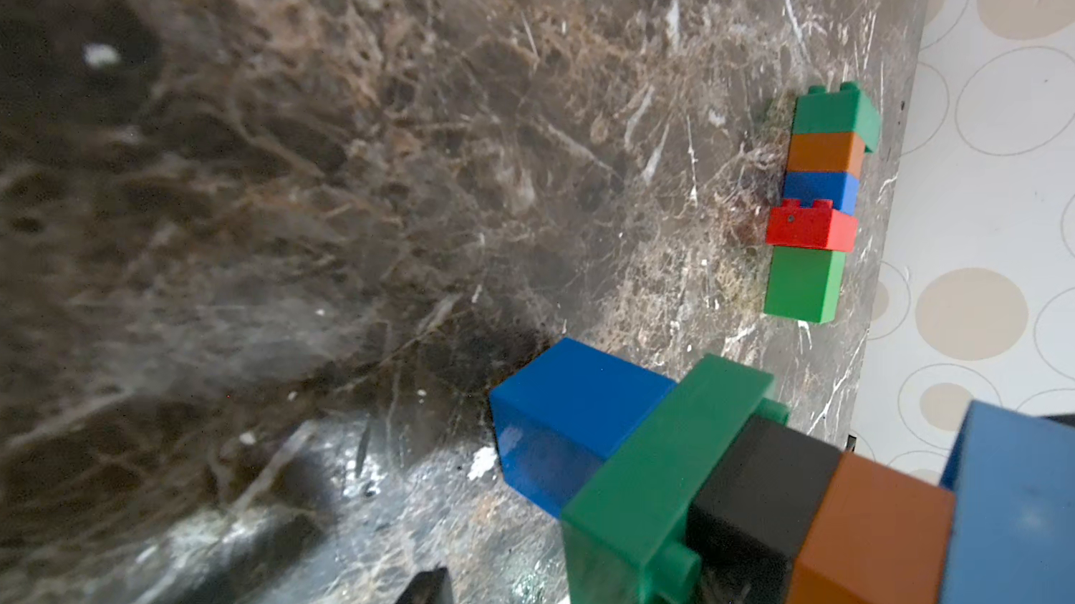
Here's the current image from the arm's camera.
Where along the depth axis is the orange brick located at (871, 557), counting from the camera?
Approximately 8.1 centimeters
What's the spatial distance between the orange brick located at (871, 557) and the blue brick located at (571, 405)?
Approximately 6.6 centimeters
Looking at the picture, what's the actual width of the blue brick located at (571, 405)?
Approximately 4.4 centimeters
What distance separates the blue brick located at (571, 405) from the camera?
Approximately 11.9 centimeters
